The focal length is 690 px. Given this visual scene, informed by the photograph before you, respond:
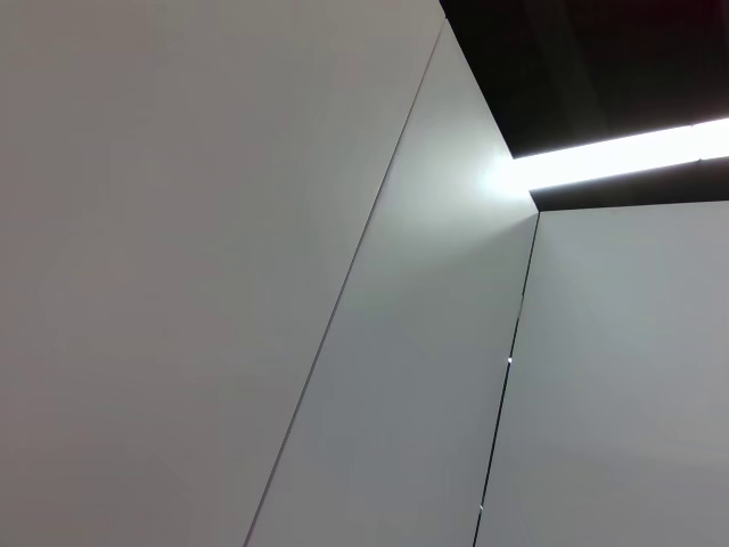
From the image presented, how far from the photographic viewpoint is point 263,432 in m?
0.607

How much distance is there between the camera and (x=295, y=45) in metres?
0.672

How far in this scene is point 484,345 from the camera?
1048 mm

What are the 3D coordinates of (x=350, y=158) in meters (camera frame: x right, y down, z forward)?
(-0.007, -0.126, 0.744)

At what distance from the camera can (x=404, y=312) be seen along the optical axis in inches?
32.78

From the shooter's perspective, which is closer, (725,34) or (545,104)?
(725,34)

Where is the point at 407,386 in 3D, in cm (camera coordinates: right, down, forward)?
(6.0, 13.2, 82.9)

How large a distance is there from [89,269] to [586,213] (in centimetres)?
98.0

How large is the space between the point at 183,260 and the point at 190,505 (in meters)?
0.187

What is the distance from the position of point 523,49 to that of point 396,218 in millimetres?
2212

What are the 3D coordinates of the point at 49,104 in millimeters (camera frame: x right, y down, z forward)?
(-196, -110, 448)

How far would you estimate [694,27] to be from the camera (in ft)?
7.793

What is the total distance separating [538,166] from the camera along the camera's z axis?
2.887 metres

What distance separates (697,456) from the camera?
35.37 inches

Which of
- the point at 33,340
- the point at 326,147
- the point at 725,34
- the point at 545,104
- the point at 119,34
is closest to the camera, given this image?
the point at 33,340

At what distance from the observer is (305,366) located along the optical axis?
0.663m

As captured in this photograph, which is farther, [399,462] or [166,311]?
[399,462]

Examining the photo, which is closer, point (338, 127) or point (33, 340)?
point (33, 340)

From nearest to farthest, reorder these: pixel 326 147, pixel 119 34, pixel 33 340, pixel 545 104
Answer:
pixel 33 340 → pixel 119 34 → pixel 326 147 → pixel 545 104

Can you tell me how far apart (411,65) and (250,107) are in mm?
334

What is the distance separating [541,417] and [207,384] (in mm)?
648

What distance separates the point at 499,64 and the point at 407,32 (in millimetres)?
2162

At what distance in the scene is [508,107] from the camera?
3045 mm
